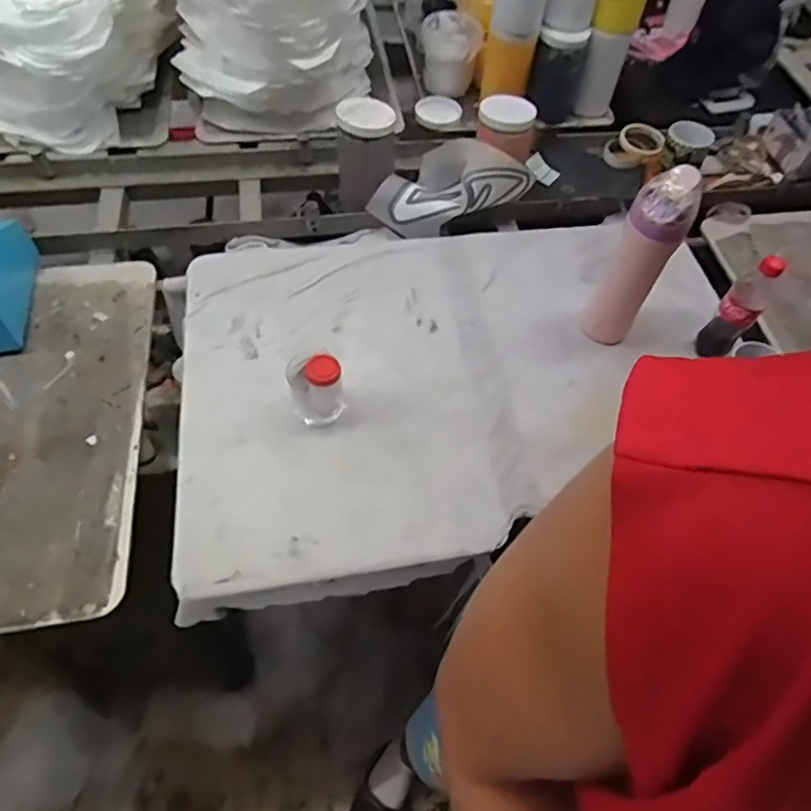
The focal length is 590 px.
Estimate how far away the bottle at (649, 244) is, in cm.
83.0
